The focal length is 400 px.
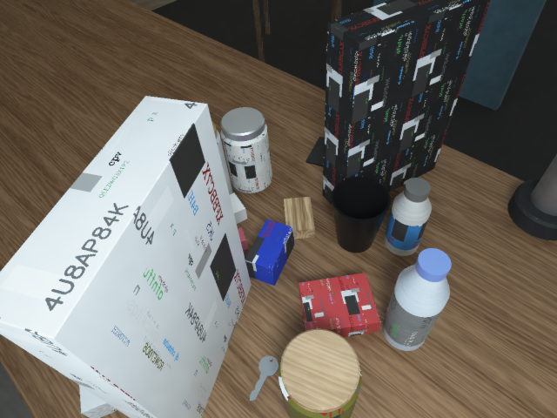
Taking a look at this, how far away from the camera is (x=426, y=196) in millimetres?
486

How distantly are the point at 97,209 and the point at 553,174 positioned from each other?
550 millimetres

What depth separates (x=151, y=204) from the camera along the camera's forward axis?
0.879ft

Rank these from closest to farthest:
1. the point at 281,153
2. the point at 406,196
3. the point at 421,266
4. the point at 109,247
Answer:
the point at 109,247, the point at 421,266, the point at 406,196, the point at 281,153

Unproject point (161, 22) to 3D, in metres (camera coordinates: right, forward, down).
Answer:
(-0.321, 1.086, -0.511)

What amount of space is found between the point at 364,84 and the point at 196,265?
26.9 cm

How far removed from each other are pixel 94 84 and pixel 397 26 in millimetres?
741

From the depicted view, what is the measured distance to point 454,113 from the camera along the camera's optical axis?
1.752 meters

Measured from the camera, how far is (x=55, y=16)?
1.151m

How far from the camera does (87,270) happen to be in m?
0.226

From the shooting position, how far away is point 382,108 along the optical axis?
0.490 meters

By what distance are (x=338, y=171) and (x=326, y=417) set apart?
1.042ft

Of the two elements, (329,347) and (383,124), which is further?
(383,124)

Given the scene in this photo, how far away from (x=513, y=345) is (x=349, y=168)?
0.295 metres

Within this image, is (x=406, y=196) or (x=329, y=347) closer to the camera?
(x=329, y=347)

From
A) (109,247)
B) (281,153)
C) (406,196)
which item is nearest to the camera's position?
(109,247)

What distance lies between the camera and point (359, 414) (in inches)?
17.43

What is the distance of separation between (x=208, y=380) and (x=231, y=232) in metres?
0.170

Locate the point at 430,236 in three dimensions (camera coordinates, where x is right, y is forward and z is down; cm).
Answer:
(22.5, 58.6, 4.1)

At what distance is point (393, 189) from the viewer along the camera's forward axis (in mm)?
646

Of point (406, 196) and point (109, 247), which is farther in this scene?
point (406, 196)

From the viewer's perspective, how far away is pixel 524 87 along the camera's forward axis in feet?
6.030

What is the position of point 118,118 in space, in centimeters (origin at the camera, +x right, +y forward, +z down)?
(-33.0, 81.9, -18.6)
